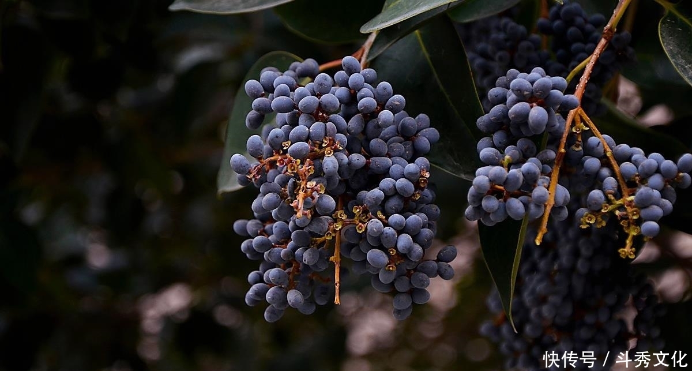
Query: Compute the depth of the berry bunch near <336, 189> in camera coordinates. In mm, please.
Result: 368 mm
Query: Where along the depth axis is the green leaf near <437, 90>, counting from the camera in mm?
Result: 416 mm
Query: Can you measure the green leaf near <437, 90> to the twig near <338, 255> in mm?
Result: 93 mm
Query: Depth reading at the berry stem near <621, 183> in mm?
Result: 360 mm
Query: How far does the twig near <338, 255> lie from the point of view of this shot in mm?
Result: 360 mm
